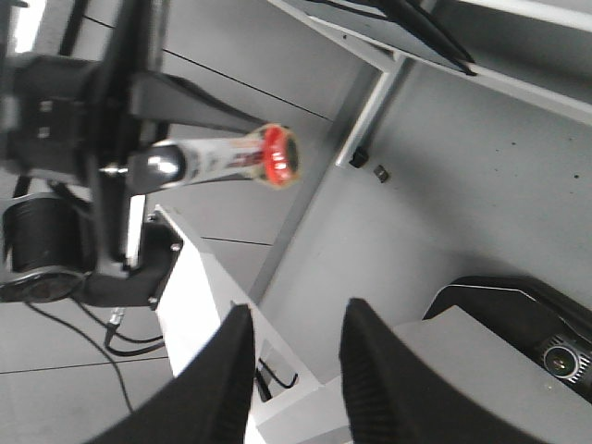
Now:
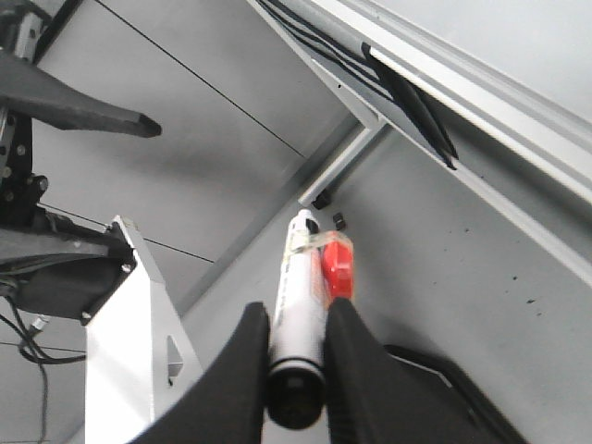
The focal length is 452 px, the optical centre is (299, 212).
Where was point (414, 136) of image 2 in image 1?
[428, 56]
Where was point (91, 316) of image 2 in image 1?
[157, 300]
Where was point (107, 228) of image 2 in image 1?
[151, 217]
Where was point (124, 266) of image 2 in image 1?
[173, 246]
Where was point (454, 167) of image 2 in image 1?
[474, 73]
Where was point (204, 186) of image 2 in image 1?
hidden
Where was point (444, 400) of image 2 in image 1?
[530, 316]
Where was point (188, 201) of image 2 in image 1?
[231, 192]
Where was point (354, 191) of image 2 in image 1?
[389, 138]
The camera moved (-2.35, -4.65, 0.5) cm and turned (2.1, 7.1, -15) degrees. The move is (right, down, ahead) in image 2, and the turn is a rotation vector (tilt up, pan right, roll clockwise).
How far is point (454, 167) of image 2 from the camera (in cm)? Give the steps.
In image 1: (474, 73)
Lens distortion: small
With the camera's turn undone = (474, 73) rotated by (-2.1, -7.1, 15) degrees = (438, 136)
Disparity in y = 136 - 167 = -31 px
Pixels from centre = 136 - 212 = -76 px
Depth = (focal length * move down - pixels from centre * move ahead) / disparity = (452 * (-4.65) - (-76) * 0.5) / (-31) = (-2101.8 - (-38)) / (-31) = -2063.8 / (-31) = 66.6 cm
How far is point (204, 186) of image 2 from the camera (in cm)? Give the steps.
In image 1: hidden, so can't triangulate
Estimated depth ~ 114.0 cm
